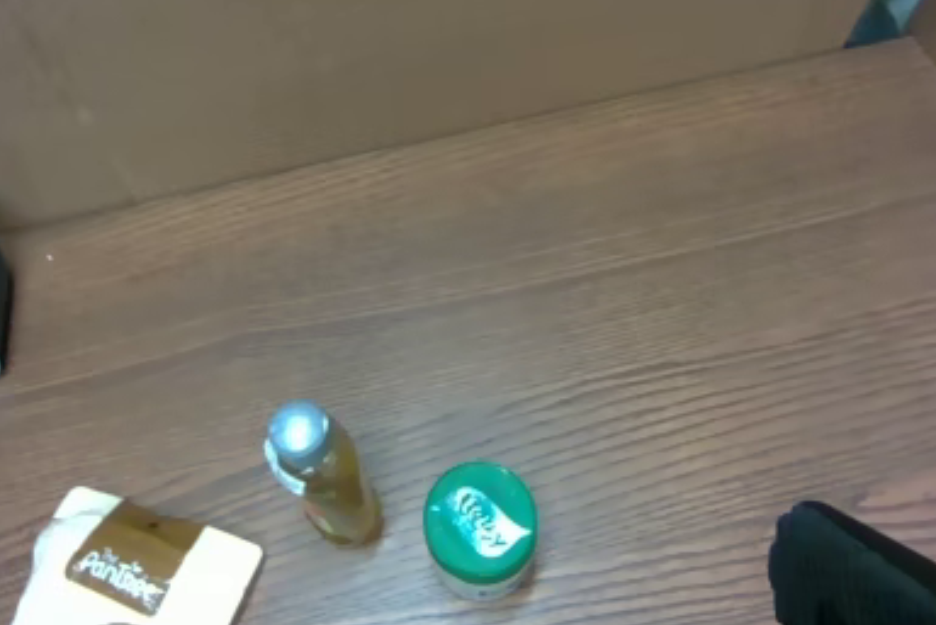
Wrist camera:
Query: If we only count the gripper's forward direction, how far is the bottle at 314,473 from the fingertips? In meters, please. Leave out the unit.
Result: 0.263
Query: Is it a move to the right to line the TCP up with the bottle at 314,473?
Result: No
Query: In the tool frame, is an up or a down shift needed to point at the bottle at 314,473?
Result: down
